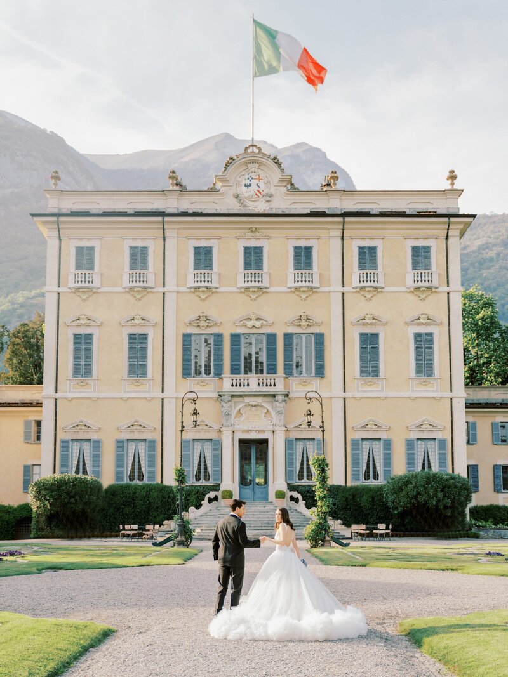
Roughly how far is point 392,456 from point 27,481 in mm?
17474

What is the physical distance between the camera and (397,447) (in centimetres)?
3803

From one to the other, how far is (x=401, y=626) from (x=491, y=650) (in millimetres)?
2483

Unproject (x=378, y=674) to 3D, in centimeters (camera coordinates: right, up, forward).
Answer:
(150, -406, 1004)

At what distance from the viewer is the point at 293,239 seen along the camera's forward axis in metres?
39.2

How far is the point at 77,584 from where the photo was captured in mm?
18141

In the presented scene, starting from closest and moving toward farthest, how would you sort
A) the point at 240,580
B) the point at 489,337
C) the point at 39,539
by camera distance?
1. the point at 240,580
2. the point at 39,539
3. the point at 489,337

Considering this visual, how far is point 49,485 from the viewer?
3475cm

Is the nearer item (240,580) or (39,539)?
(240,580)

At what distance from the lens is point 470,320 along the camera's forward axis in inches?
2313

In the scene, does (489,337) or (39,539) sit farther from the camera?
(489,337)

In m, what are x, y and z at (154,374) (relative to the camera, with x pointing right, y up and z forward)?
(-4.58, -1.67, 38.38)

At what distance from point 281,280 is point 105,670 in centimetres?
2983

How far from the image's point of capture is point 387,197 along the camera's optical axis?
3984 centimetres

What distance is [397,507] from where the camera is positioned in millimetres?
35750

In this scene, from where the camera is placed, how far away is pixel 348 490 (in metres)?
37.0

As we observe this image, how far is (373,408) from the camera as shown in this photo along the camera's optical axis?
38.2 meters

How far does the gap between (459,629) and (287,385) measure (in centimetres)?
2593

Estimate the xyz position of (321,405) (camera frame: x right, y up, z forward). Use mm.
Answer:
(2904, -2863, 35750)

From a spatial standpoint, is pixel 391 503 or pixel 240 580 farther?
pixel 391 503

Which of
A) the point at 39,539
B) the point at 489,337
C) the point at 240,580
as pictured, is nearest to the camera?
the point at 240,580

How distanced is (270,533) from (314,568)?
12075 mm

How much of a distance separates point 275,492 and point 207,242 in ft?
39.4
